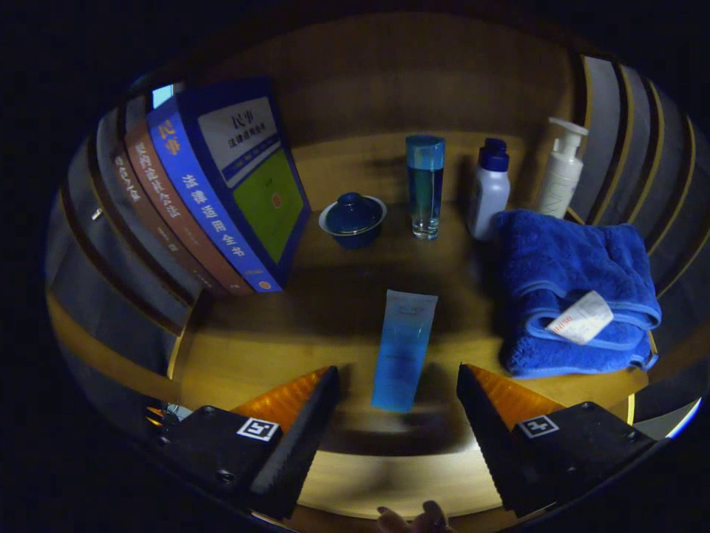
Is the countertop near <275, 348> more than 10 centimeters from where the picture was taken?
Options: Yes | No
Yes
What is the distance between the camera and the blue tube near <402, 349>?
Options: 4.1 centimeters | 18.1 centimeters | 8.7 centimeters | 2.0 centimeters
18.1 centimeters
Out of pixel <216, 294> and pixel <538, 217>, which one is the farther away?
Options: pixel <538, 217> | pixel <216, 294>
pixel <216, 294>
